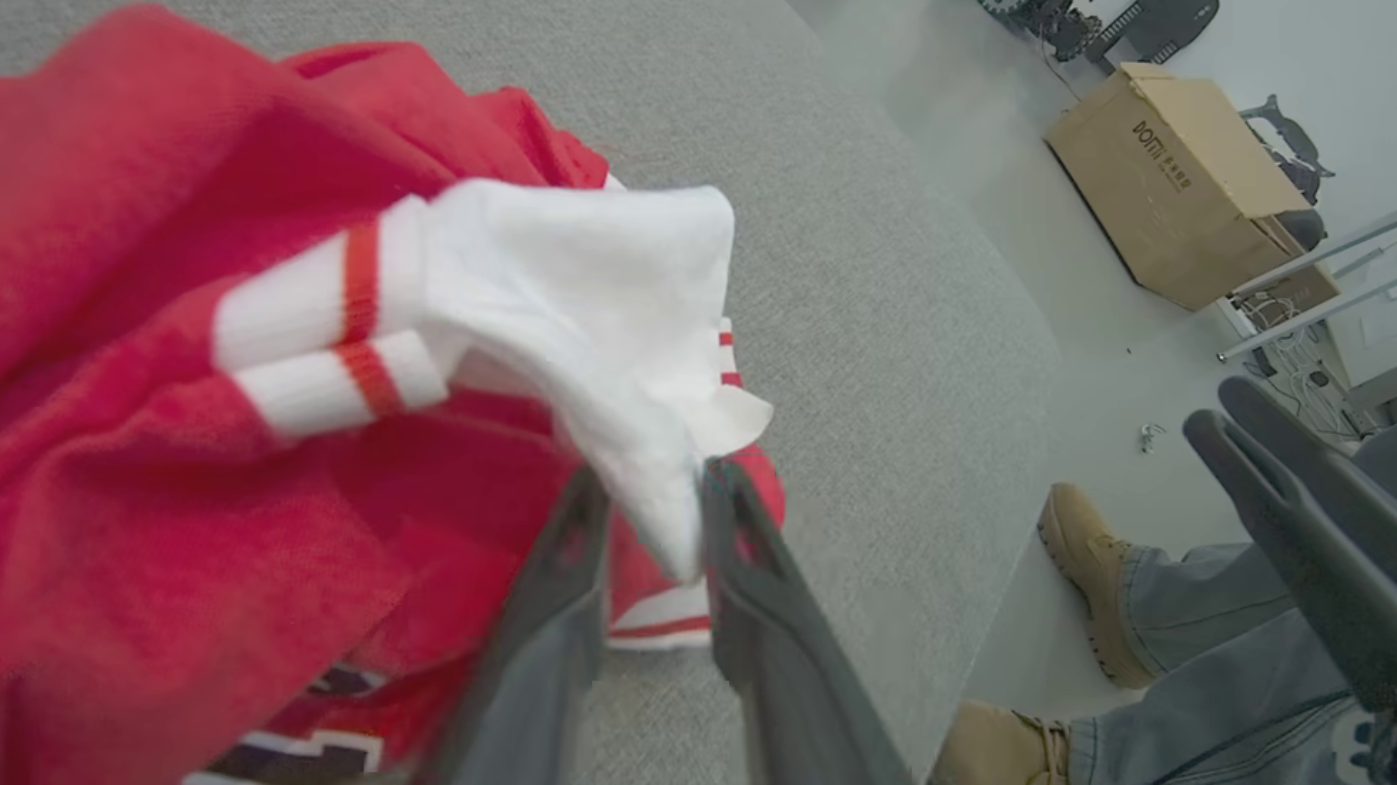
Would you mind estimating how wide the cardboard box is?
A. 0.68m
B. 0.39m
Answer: A
